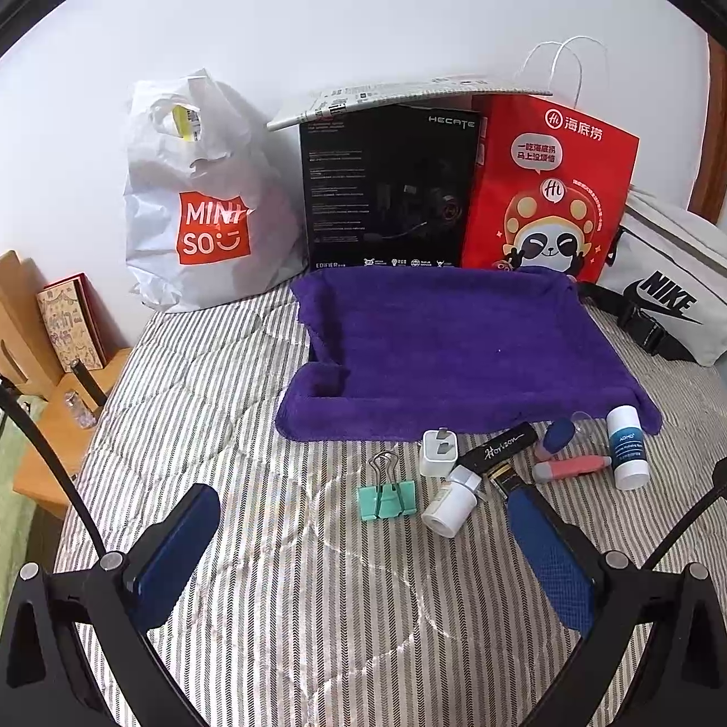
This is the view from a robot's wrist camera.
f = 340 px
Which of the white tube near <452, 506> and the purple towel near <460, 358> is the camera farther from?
The purple towel.

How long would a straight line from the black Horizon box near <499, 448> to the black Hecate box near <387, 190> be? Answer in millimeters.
Roughly 315 mm.

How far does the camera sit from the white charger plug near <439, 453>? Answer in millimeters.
Roughly 246 mm.

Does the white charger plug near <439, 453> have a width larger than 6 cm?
Nope.

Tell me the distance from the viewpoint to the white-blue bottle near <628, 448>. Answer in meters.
Roughly 0.236 m.

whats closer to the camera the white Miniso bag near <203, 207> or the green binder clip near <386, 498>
The green binder clip.

